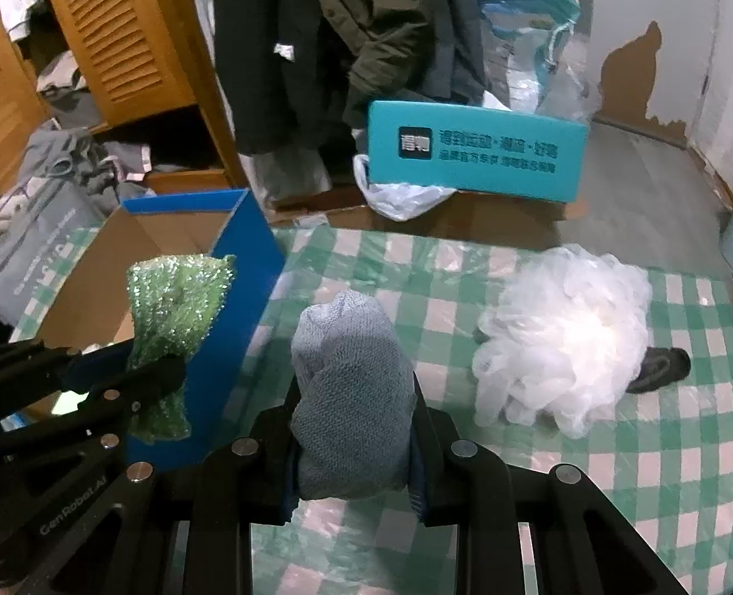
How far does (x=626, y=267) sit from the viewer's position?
0.209 meters

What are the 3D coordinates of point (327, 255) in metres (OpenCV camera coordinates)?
(-0.043, -0.047, 0.386)

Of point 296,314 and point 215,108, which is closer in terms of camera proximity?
point 296,314

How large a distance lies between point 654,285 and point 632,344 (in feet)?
0.642

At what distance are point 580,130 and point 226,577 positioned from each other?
23.31 inches

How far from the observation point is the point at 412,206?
53.4cm

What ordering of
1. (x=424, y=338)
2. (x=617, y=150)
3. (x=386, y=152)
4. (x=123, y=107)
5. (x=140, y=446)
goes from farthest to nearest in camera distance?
(x=617, y=150) > (x=123, y=107) > (x=386, y=152) > (x=424, y=338) > (x=140, y=446)

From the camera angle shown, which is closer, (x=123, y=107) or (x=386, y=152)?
(x=386, y=152)

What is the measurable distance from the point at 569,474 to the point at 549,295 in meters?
0.172

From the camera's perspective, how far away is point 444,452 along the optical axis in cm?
7.9

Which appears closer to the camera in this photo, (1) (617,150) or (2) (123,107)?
(2) (123,107)

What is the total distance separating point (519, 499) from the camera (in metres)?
0.065

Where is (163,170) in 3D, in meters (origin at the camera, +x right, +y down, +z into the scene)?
(-0.638, -0.402, 0.921)

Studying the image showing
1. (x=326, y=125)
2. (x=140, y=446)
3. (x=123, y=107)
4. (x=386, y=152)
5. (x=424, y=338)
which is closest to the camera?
(x=140, y=446)

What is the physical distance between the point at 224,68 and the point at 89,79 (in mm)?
543

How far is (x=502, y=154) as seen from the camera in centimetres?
46.9

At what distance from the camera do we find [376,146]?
507 mm

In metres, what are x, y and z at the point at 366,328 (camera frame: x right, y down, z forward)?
(0.000, 0.009, 0.096)

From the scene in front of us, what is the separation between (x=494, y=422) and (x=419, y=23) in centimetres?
49.0

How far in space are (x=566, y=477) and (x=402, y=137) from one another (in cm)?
51.0

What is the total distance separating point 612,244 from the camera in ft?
2.674

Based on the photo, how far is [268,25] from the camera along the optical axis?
0.446m

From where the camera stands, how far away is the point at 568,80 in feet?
1.355
